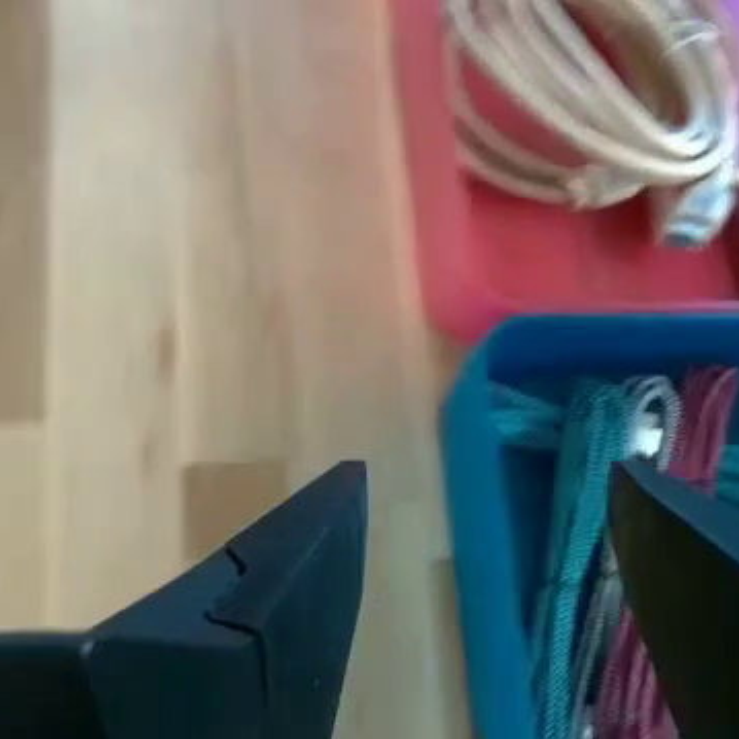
1. If the fingertips moved straight toward the blue bin at [482, 445] and could travel 16 centimetres, would they fall short of it? (yes/no)
No.
2. With the pink bin at [589, 268] held fixed, is a leftward move what the gripper needs to line up with it? (yes/no)
No.
3. Going by the picture alone, is the pink bin at [589, 268] up or down from the blue bin at [482, 445]? One word.
Up.
